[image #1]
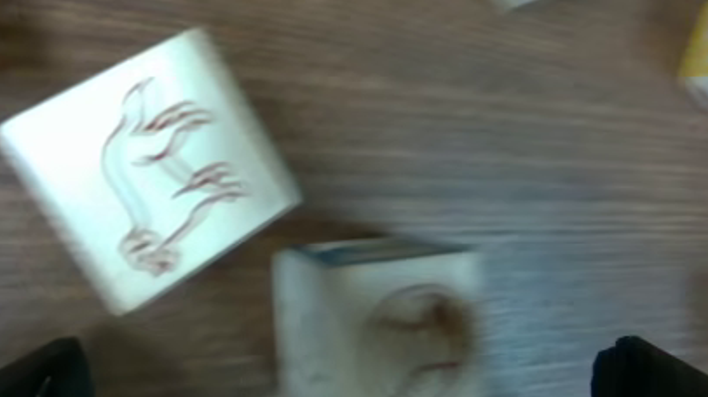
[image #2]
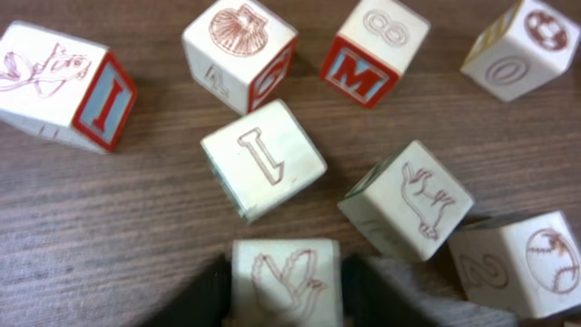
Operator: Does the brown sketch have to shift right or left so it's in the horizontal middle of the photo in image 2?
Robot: Left
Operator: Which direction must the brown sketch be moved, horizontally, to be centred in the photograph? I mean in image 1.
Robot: Right
